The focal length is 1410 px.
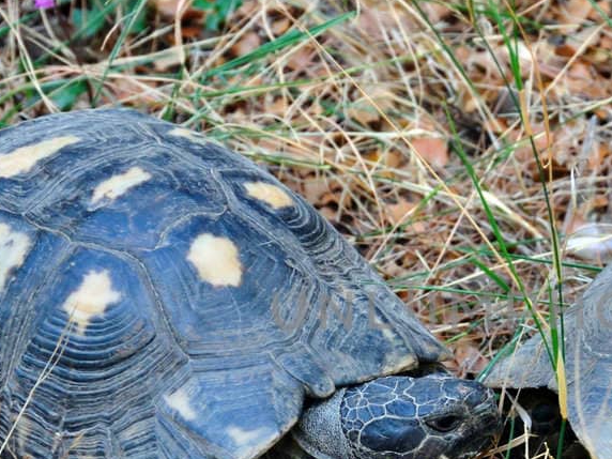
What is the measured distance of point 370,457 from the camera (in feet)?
11.4

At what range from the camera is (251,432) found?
11.3ft

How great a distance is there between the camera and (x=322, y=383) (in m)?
3.56

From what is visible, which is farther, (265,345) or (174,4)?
(174,4)

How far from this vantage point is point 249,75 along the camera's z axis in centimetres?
507

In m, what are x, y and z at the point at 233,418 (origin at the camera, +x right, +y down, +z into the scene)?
(-0.17, 0.46, 3.47)

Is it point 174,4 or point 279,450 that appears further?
point 174,4

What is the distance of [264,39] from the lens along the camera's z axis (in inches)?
205

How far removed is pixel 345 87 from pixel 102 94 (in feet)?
2.76

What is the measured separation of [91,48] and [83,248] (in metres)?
1.82

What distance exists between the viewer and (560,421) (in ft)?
12.0

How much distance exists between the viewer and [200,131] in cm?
485

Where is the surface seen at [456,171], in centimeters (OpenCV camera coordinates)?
(51, -20, 480)

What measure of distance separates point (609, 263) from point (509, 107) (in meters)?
0.96

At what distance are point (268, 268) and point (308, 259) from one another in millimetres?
154

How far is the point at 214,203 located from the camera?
3763mm

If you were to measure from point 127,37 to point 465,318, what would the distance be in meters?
1.79

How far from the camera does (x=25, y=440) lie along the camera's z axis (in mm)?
3661

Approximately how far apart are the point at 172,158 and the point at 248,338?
59cm

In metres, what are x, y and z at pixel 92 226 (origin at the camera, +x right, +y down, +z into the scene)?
(-0.53, -0.01, 3.69)

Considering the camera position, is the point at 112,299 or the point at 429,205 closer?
the point at 112,299
